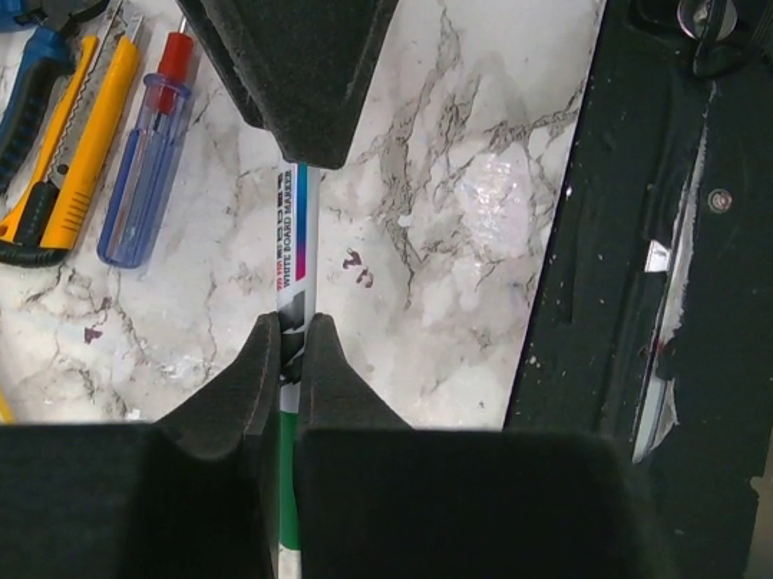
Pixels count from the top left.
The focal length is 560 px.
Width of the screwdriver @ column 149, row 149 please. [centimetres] around 2.8 cm
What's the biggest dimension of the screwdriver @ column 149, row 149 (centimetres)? around 11.9 cm
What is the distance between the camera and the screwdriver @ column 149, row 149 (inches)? around 10.7 in
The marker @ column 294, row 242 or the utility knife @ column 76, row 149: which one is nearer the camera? the marker
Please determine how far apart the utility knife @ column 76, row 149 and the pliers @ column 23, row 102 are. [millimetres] around 36 mm
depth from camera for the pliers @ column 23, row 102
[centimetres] around 27.5 cm
